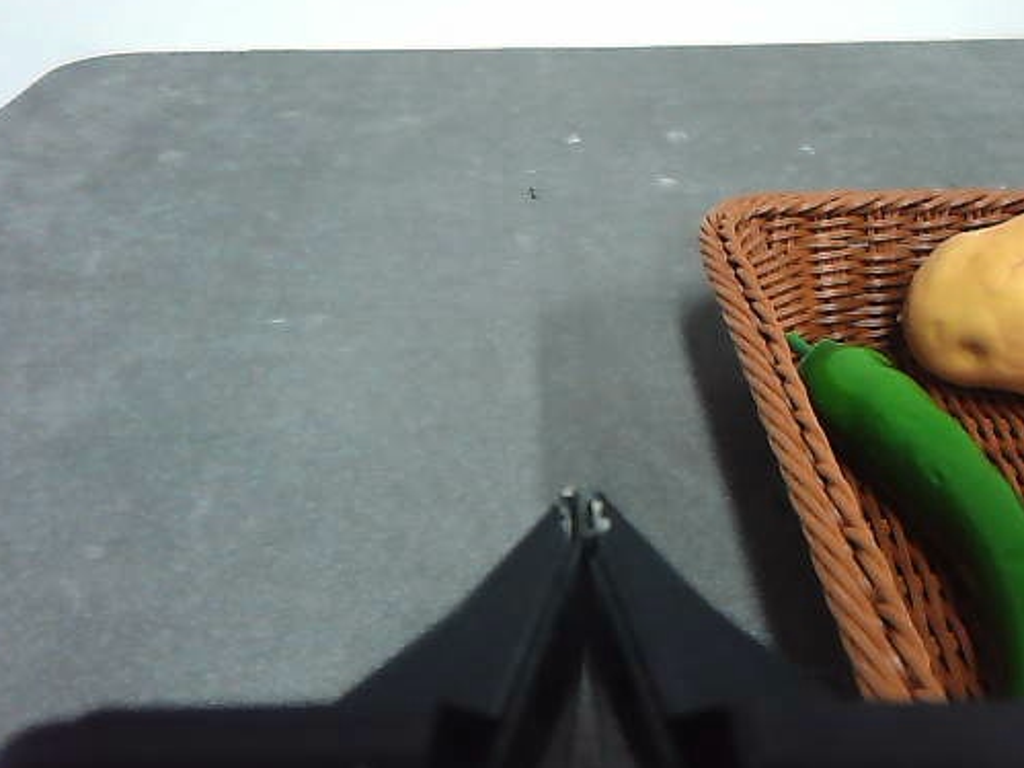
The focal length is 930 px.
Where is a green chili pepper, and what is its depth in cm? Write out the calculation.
Location: (893, 436)
Opposite edges: (913, 529), (997, 470)
Apparent span = sqrt((997 - 913)**2 + (529 - 470)**2) = 103 px
Physical span ~ 2.9 cm
Depth = focal length * physical span / apparent span = 930 * 2.9 / 103 = 26.2 cm
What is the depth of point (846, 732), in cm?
5.5
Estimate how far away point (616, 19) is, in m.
0.741
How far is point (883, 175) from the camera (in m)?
0.538
